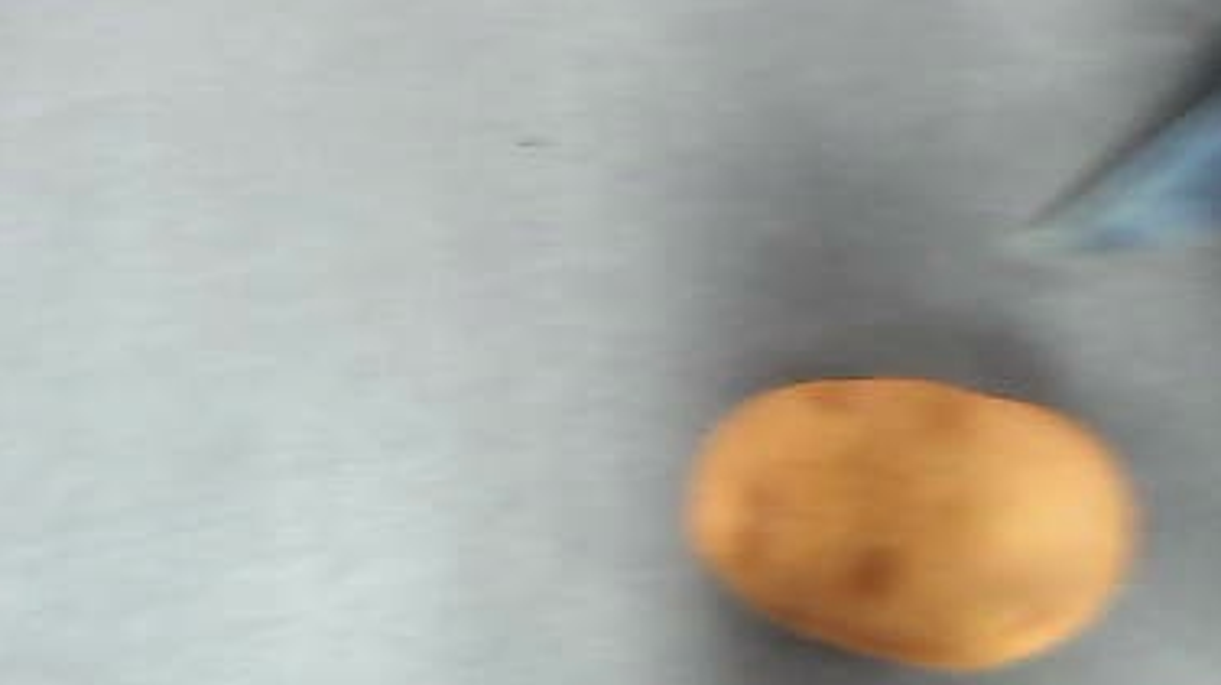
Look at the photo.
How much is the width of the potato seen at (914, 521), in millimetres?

Looks like 59 millimetres.

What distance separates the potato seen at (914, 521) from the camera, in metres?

Maybe 0.301 metres.

